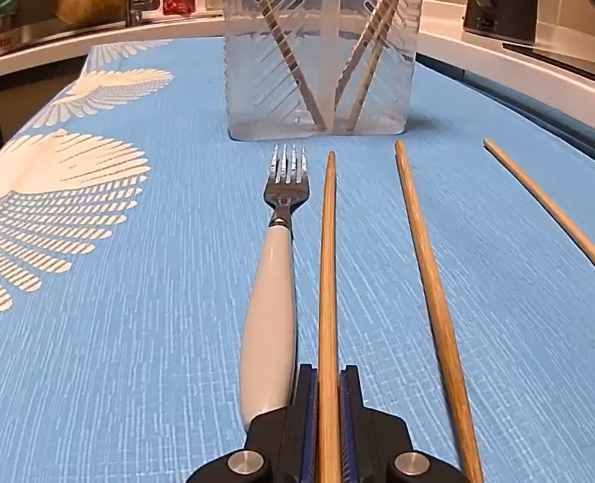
Question: What's the camera's distance to the surface at [448, 229]?
Answer: 20.8 cm

Question: Say the depth of the white-handled fork at [270, 276].
Answer: 16.1 cm

Question: If I'm looking through this camera, how far away is the loose chopstick at [432, 298]?
Answer: 15.8 cm

